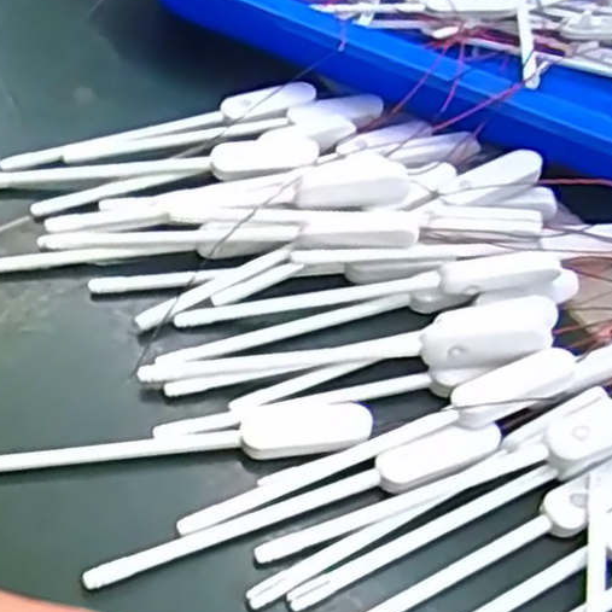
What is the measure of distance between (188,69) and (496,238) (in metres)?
0.176

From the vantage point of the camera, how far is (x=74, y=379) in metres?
0.320

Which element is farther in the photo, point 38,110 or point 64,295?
point 38,110

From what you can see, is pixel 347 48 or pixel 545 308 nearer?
pixel 545 308

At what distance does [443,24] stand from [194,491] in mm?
263

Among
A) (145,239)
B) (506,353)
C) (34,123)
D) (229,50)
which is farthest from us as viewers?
(229,50)

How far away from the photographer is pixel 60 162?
0.376 meters

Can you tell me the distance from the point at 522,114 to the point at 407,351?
0.115 meters

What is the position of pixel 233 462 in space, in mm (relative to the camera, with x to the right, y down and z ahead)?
(-25, 54, 303)

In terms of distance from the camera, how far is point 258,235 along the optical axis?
1.135 feet

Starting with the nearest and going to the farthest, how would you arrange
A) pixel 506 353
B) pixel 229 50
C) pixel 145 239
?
pixel 506 353, pixel 145 239, pixel 229 50

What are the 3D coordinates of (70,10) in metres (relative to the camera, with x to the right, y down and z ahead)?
(-0.122, -0.153, 0.456)

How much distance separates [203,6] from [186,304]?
6.71 inches

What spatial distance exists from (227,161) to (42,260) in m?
0.088

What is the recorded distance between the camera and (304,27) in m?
0.383

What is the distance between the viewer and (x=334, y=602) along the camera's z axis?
0.276 meters

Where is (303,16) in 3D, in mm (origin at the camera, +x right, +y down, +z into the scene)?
(-1, -124, 383)

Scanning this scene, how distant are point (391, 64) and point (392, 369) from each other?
13.4 cm

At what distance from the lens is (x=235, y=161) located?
14.83 inches

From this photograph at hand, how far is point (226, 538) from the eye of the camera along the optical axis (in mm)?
285

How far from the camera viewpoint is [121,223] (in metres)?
0.353

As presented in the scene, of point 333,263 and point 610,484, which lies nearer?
point 610,484

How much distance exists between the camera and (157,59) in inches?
17.08
